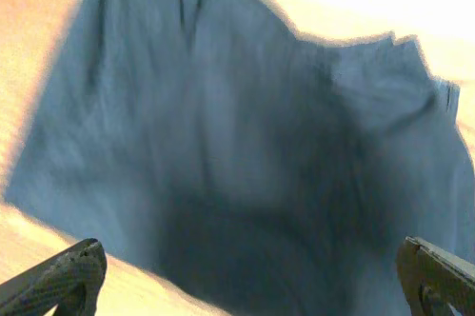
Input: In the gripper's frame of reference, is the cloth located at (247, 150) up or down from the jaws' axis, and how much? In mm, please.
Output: down: 52
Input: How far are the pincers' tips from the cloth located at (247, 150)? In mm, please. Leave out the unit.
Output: 180
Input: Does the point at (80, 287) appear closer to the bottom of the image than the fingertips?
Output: yes
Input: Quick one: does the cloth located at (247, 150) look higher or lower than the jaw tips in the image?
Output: higher
